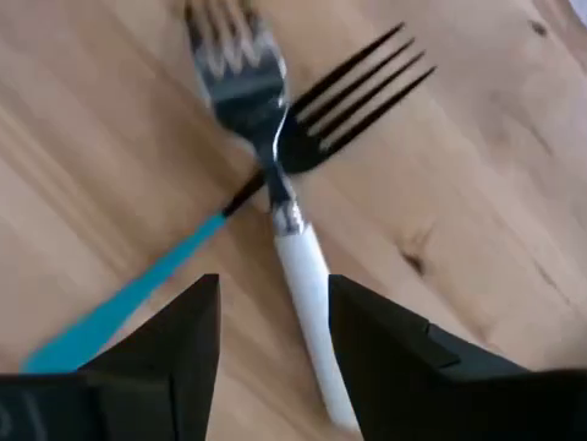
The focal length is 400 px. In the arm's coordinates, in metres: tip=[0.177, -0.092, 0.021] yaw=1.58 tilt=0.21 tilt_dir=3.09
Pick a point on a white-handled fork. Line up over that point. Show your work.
White-handled fork: at (303, 262)
Where the gripper would land: (269, 258)
Offset right in the picture ≈ 0.011 m
Offset up in the picture ≈ -0.001 m
Picture right, in the arm's axes = (cos(yaw), sin(yaw)) = (cos(1.58), sin(1.58)) = (-0.009, 1.000)
Picture up, in the arm's axes = (-sin(yaw), cos(yaw)) = (-1.000, -0.009)
Move = offset right × picture right + offset up × picture up = 0.011 × (-0.009, 1.000) + (-0.001) × (-1.000, -0.009) = (0.001, 0.011) m
New position = tip + move = (0.177, -0.092) + (0.001, 0.011) = (0.178, -0.081) m
Distance to move = √(0.001² + 0.011²) = 0.011 m
Lined up to begin with (within 0.02 m)? 0.011 < 0.02, so yes
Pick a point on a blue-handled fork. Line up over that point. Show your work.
Blue-handled fork: at (137, 290)
Where the gripper would land: (269, 258)
Offset right in the picture ≈ -0.047 m
Offset up in the picture ≈ -0.012 m
Picture right, in the arm's axes = (cos(yaw), sin(yaw)) = (cos(1.58), sin(1.58)) = (-0.009, 1.000)
Picture up, in the arm's axes = (-sin(yaw), cos(yaw)) = (-1.000, -0.009)
Move = offset right × picture right + offset up × picture up = -0.047 × (-0.009, 1.000) + (-0.012) × (-1.000, -0.009) = (0.012, -0.047) m
New position = tip + move = (0.177, -0.092) + (0.012, -0.047) = (0.189, -0.139) m
Distance to move = √(0.012² + (-0.047)²) = 0.049 m
Lined up to begin with (within 0.02 m)? 0.049 ≥ 0.02, so no
